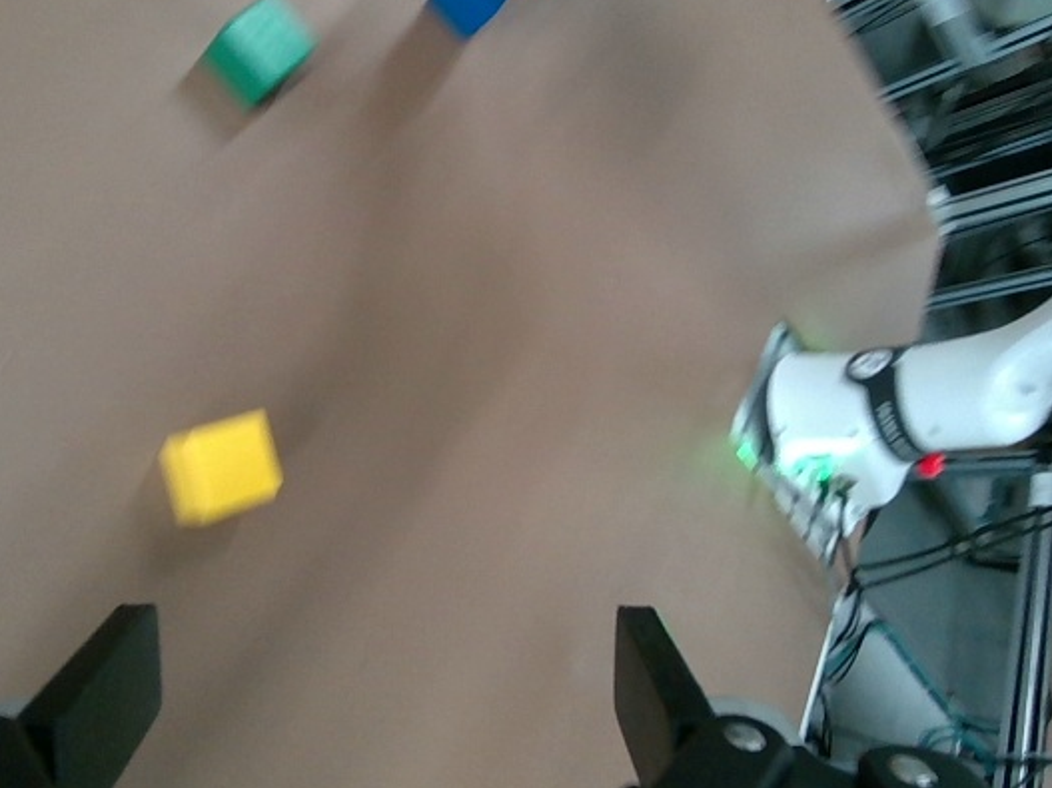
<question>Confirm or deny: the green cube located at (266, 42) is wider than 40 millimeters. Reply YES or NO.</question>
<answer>YES.</answer>
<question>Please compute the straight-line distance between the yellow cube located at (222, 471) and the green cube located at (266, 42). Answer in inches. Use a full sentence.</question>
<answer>The distance of the yellow cube located at (222, 471) from the green cube located at (266, 42) is about 11.9 inches.</answer>
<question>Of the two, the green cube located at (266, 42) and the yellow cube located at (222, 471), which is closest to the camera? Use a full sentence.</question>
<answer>From the camera's viewpoint, the closer of the green cube located at (266, 42) and the yellow cube located at (222, 471) is the yellow cube.</answer>
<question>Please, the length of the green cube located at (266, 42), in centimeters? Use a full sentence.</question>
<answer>In the real world, the longest dimension of the green cube located at (266, 42) is about 7.3 centimeters.</answer>
